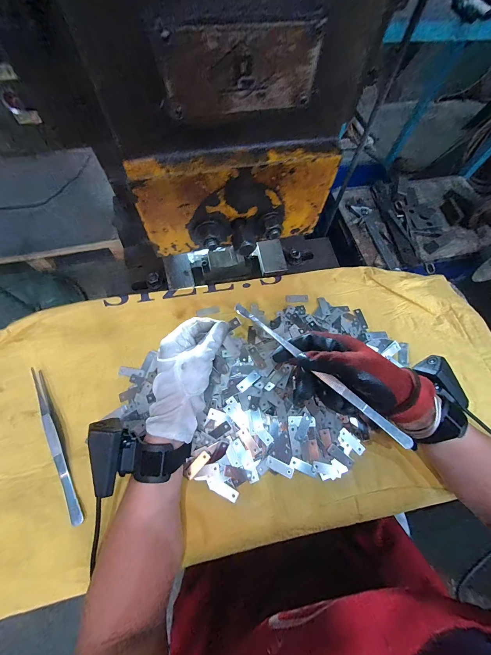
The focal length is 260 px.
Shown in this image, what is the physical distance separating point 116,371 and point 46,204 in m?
1.08

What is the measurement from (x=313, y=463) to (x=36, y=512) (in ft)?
1.04

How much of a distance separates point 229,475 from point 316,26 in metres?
0.39

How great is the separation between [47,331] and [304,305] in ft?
1.24

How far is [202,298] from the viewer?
40.7cm

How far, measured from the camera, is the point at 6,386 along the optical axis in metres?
0.33

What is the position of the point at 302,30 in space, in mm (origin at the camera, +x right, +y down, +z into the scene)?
(31, -161, 143)

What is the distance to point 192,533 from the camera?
29.8 centimetres

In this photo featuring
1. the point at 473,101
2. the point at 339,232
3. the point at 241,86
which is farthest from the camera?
the point at 473,101

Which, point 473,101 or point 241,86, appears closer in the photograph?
point 241,86

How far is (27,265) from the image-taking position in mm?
1055

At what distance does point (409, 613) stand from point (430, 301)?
1.231ft

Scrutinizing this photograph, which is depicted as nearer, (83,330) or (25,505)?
(25,505)

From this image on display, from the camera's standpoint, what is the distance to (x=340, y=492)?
0.32 m

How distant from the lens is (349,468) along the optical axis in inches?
12.76

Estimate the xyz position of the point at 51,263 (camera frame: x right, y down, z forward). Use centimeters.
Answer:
(-82.3, -27.3, 111.8)

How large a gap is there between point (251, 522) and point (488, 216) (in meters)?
0.95

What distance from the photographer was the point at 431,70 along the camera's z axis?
1337 millimetres

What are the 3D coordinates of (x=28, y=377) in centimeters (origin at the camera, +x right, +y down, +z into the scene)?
(-27.8, 6.4, 33.8)

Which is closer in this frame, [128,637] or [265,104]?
[265,104]

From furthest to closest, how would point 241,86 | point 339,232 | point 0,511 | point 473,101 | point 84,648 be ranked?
point 473,101, point 339,232, point 0,511, point 84,648, point 241,86

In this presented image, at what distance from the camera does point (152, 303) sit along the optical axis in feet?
1.29

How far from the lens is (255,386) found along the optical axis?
353mm
